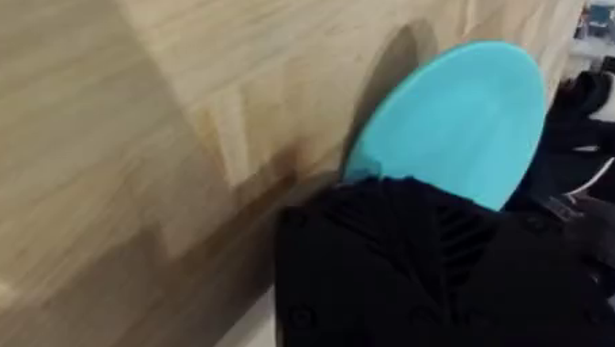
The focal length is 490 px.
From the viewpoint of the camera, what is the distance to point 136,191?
0.102m

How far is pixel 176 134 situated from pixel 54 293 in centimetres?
4.0

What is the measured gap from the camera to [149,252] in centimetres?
11.3

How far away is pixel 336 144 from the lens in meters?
0.179

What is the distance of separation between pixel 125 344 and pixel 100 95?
0.206ft

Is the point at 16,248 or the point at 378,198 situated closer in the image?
the point at 16,248

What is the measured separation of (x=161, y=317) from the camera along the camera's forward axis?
12.5 cm

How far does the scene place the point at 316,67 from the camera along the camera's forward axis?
15.2 centimetres

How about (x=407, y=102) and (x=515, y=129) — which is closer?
(x=407, y=102)

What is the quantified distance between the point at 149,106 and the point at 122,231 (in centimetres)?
2.7

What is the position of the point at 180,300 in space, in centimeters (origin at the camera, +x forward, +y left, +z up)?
(13.0, 3.4, -3.4)

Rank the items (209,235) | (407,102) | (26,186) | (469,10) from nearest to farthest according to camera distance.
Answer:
1. (26,186)
2. (209,235)
3. (407,102)
4. (469,10)

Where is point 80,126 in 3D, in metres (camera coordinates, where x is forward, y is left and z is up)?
(0.085, 0.041, 0.008)

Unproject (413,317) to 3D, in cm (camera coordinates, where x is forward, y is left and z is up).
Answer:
(13.1, -2.7, -3.7)

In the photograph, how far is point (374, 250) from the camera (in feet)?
0.495

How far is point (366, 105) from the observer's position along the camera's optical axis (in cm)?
17.8

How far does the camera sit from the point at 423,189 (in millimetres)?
181

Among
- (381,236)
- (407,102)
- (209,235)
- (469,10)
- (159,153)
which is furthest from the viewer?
(469,10)

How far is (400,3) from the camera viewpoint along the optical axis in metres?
0.191

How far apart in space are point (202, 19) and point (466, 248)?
0.105 metres

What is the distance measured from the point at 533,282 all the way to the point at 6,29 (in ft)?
0.463

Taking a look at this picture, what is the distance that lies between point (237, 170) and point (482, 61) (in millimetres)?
114

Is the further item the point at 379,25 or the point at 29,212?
the point at 379,25
